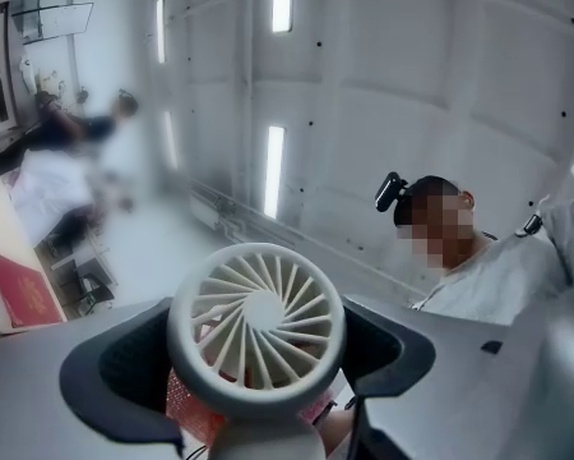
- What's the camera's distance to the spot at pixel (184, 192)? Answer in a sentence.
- From where the picture was taken, the spot at pixel (184, 192) is about 15ft away.
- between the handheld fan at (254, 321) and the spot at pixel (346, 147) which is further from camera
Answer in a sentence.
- Ranking the handheld fan at (254, 321) and the spot at pixel (346, 147) by depth, the farther comes out as the spot at pixel (346, 147).
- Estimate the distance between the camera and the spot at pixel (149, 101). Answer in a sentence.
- From the look of it, the spot at pixel (149, 101) is 11ft from the camera.
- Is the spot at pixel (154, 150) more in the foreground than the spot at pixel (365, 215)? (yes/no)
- No
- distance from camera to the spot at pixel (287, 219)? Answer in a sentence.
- Along the camera's viewing axis, the spot at pixel (287, 219) is 12ft out.
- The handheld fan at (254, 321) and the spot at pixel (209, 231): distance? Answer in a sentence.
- The handheld fan at (254, 321) and the spot at pixel (209, 231) sit about 14ft from each other.
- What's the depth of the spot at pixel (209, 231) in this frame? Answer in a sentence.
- The camera is separated from the spot at pixel (209, 231) by 13ft.
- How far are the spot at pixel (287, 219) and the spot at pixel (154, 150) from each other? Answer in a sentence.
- The spot at pixel (287, 219) and the spot at pixel (154, 150) sit about 13ft from each other.
